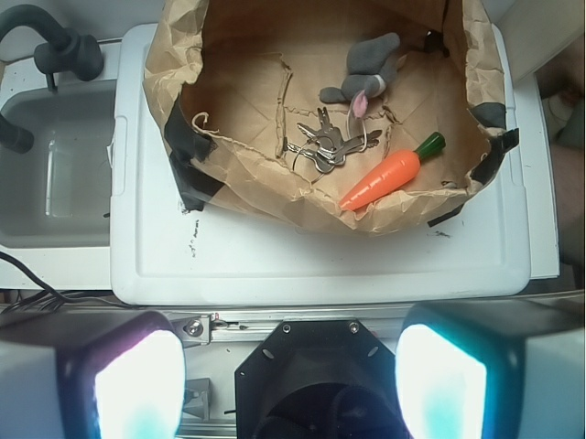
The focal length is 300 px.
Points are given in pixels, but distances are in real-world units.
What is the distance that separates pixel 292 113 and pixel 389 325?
224mm

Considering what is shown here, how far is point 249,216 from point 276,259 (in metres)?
0.048

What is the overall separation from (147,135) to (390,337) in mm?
309

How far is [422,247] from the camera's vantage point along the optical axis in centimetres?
28.4

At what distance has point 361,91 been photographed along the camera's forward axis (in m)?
0.265

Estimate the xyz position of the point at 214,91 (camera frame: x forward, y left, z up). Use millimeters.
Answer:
(299, 64, 133)

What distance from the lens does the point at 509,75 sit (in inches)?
11.52

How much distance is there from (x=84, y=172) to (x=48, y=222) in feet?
0.222

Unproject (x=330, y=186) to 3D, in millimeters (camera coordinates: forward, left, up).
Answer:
(293, -51, 37)

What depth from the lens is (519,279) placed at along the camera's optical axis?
27.7cm

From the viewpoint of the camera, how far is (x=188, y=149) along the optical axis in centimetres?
17.7

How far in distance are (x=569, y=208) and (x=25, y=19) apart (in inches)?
26.95

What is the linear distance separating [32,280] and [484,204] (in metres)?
0.468

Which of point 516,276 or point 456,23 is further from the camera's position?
point 516,276

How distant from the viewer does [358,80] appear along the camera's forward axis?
0.887ft

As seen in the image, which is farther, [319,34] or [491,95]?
[319,34]

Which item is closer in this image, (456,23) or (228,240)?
(456,23)

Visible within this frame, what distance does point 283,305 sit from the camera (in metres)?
0.284

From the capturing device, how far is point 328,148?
0.291 meters

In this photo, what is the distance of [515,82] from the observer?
0.952 feet

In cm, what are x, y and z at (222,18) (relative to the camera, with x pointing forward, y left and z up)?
(26.8, 5.1, 18.9)
